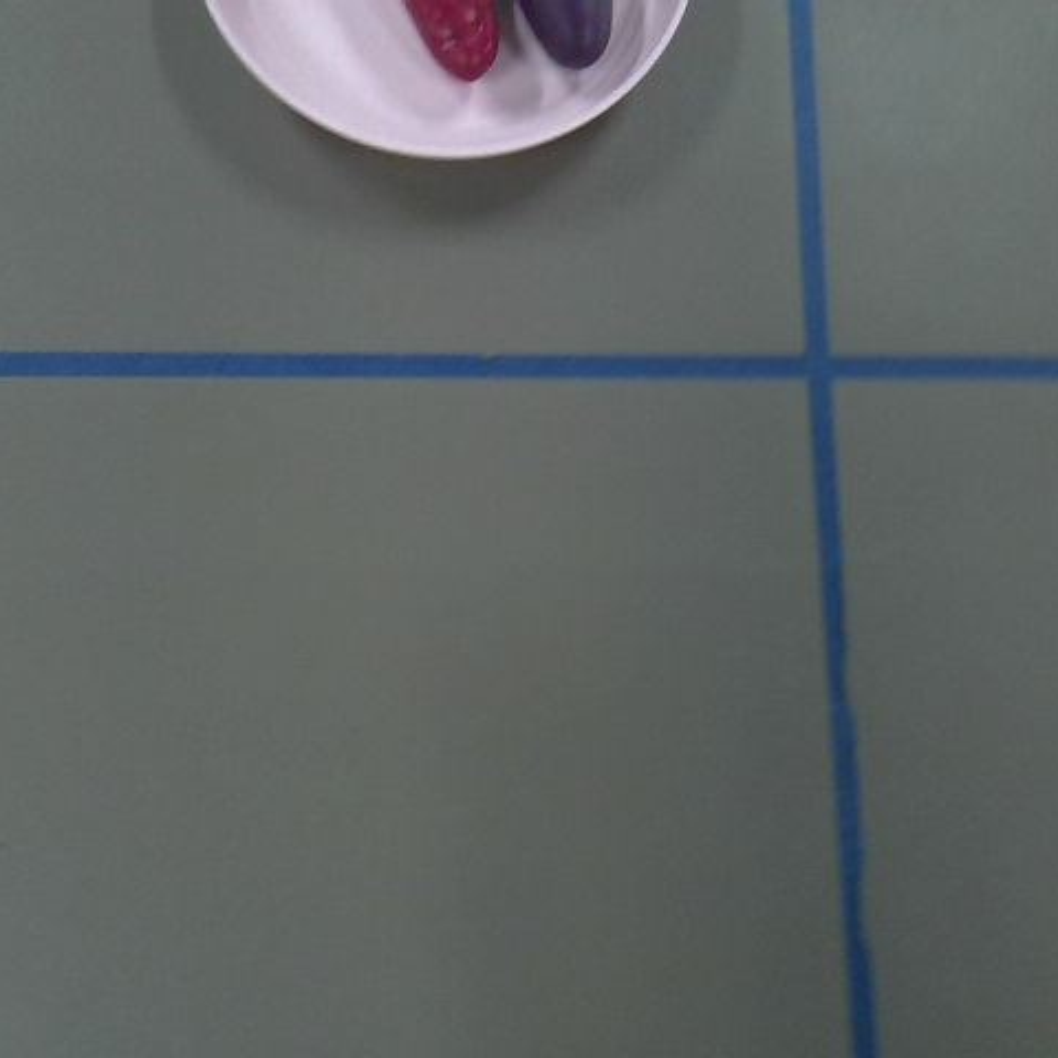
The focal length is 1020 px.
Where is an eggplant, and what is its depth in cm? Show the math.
Position in the image: (580, 38)
Opposite edges: (536, 34), (609, 34)
Apparent size = 609 − 536 = 73 px
Physical size ≈ 2.9 cm
Distance from the camera = focal length × physical size ÷ apparent size = 1020 × 2.9 ÷ 73 = 40.5 cm
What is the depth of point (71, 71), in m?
0.407
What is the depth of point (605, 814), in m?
0.386
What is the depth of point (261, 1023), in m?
0.381
